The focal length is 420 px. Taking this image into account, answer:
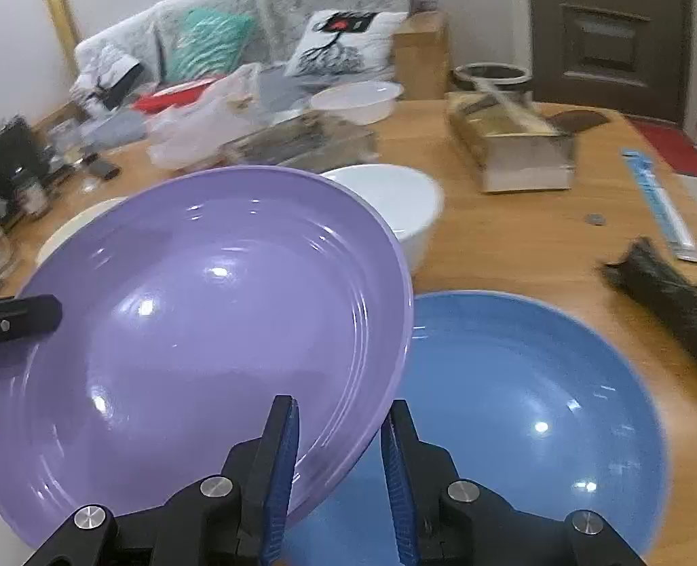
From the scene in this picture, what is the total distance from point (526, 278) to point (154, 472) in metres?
0.276

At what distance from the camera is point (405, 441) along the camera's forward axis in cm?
9.7

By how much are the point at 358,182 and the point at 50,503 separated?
30.7cm

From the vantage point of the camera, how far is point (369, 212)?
16.8cm

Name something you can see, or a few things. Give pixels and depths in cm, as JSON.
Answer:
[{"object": "blue plate", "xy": [526, 420], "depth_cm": 20.6}]

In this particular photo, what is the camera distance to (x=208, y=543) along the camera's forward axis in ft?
0.203

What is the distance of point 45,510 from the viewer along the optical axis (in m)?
0.112

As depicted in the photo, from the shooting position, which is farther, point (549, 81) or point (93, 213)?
point (549, 81)

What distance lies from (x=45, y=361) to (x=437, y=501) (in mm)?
185

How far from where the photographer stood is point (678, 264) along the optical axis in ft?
0.916

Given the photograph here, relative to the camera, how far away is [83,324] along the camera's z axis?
18.1 centimetres

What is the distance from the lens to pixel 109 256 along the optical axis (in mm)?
200

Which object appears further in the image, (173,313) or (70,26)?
(70,26)

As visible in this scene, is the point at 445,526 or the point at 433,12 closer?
the point at 445,526

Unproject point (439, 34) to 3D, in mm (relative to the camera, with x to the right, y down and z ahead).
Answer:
(243, -655, 945)

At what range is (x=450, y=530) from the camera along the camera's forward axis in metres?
0.069

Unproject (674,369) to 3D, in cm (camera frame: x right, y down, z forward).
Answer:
(21.8, 5.4, 21.1)

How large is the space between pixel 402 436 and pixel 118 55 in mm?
2277
